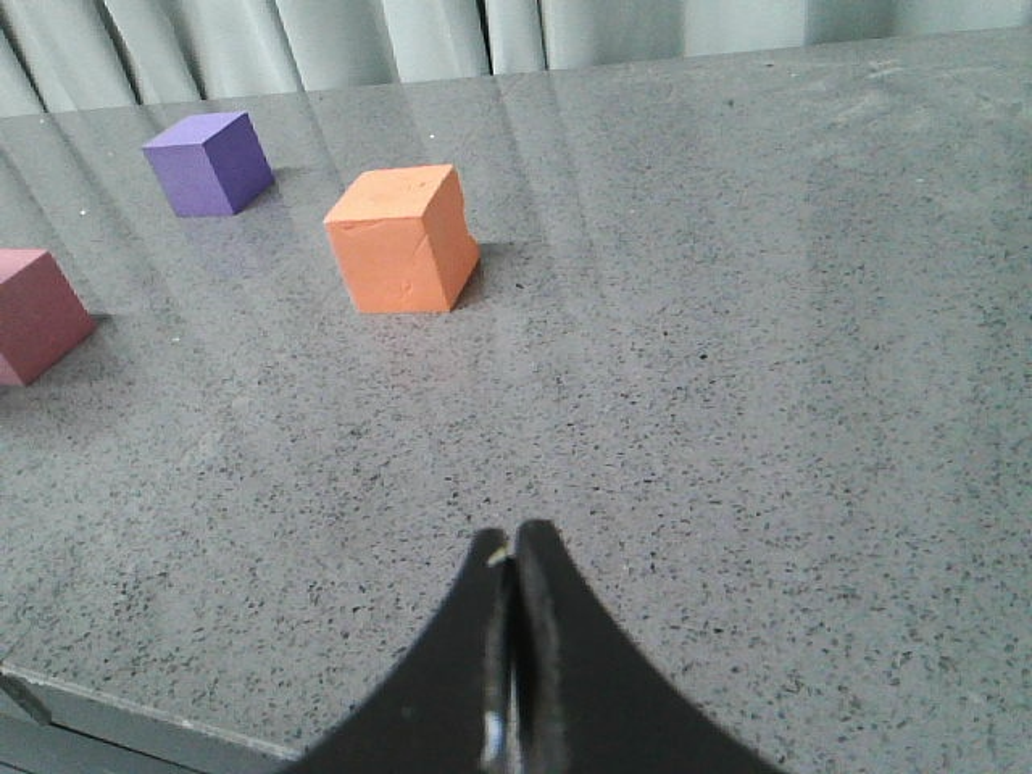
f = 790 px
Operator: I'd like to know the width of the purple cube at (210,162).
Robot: 8.3 centimetres
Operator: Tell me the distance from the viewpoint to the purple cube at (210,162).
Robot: 61.0 centimetres
